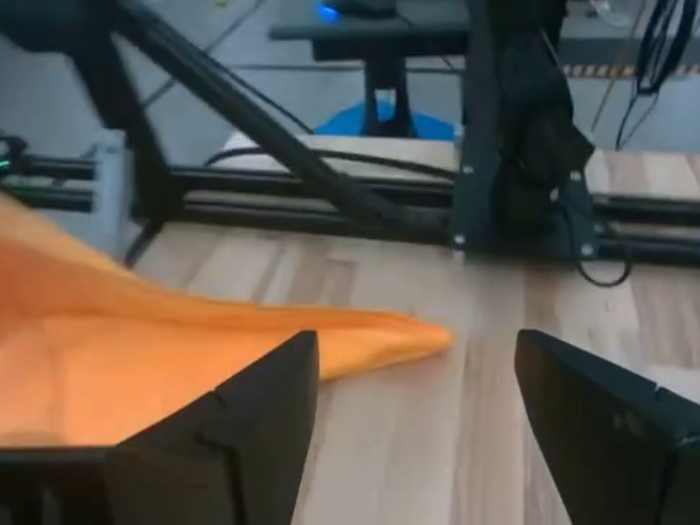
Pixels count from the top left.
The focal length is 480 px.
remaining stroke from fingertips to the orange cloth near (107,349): 22.0 centimeters.
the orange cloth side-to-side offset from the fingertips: Left 21.6 centimeters.
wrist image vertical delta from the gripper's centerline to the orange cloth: Down 13.2 centimeters.
